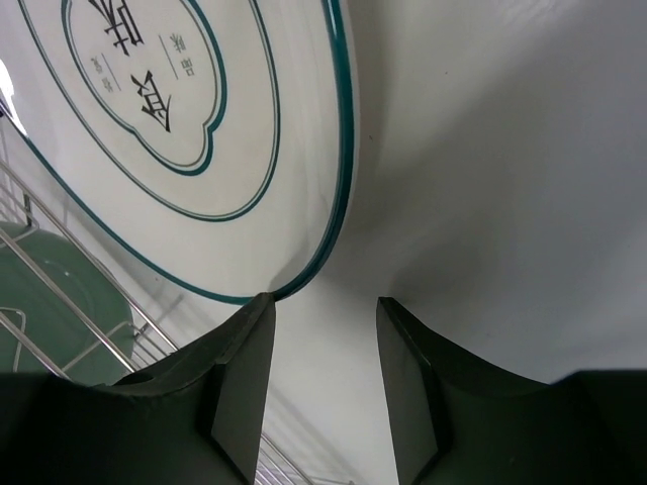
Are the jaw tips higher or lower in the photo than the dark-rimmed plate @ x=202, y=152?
Lower
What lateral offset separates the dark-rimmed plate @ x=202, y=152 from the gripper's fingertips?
Left by 48 mm
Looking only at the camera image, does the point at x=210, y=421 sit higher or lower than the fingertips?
Lower
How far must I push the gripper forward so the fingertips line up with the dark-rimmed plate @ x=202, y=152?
Around 52 mm
